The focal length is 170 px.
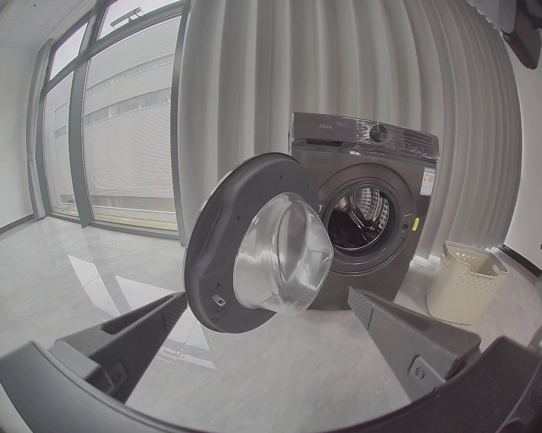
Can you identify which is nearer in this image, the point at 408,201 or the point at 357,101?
the point at 408,201

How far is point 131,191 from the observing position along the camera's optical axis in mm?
1342

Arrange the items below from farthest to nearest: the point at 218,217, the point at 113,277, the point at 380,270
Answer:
the point at 113,277 → the point at 380,270 → the point at 218,217

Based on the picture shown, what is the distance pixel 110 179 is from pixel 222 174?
4.594ft

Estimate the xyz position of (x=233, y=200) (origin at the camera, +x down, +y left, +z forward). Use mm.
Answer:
(-24, 58, 259)

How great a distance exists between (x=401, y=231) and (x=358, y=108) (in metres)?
0.72

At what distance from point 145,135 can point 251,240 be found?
4.855 feet

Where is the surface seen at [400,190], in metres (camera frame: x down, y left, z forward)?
(-0.092, -0.482, 0.546)

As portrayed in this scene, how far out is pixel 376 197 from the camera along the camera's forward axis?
860 mm

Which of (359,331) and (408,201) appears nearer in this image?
(408,201)

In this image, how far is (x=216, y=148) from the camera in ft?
2.94

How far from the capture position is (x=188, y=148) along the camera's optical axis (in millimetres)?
921

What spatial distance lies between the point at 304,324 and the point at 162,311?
787 millimetres

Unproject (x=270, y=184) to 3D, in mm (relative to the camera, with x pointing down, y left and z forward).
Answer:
(-60, 2, 318)

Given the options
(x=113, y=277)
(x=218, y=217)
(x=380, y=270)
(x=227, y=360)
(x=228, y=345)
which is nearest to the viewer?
(x=218, y=217)

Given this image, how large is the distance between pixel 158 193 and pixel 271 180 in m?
1.42

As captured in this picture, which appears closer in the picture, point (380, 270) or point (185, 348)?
point (185, 348)

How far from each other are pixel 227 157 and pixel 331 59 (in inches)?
33.77

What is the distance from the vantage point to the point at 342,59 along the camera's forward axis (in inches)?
28.94

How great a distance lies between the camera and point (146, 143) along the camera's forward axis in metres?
1.15

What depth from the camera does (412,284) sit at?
2.909 ft

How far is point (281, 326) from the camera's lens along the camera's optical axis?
68.3 centimetres

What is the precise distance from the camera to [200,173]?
1.00 m
